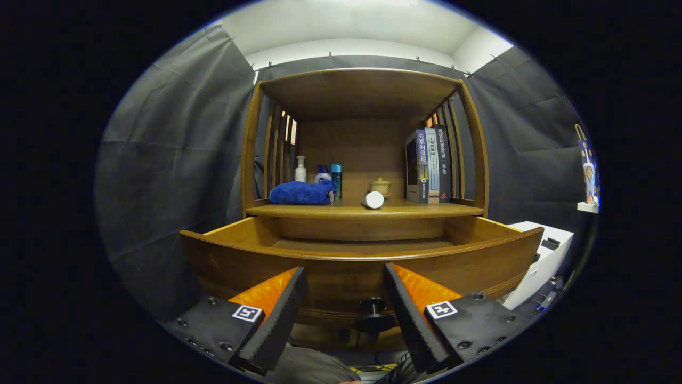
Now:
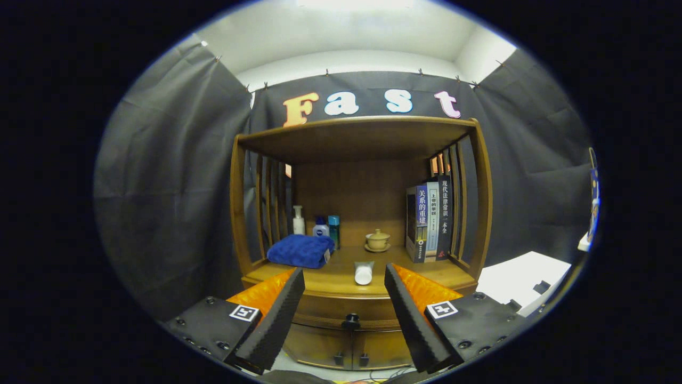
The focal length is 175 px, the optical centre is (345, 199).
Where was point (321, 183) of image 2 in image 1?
[324, 138]
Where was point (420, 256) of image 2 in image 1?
[424, 195]
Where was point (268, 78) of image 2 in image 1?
[273, 59]
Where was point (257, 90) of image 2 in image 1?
[261, 69]
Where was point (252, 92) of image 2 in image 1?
[256, 70]
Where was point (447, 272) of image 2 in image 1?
[451, 206]
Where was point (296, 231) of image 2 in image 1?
[298, 179]
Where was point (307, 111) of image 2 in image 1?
hidden
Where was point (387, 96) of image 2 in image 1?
hidden
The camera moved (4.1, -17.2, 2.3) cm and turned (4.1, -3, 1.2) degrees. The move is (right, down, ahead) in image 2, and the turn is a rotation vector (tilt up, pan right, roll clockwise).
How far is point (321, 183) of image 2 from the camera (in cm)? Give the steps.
Match in image 1: (324, 138)
Lens distortion: too large to triangulate
Estimated depth ≈ 70.9 cm
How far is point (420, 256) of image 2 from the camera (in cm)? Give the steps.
Match in image 1: (424, 195)
Lens distortion: too large to triangulate
Estimated depth ≈ 45.1 cm
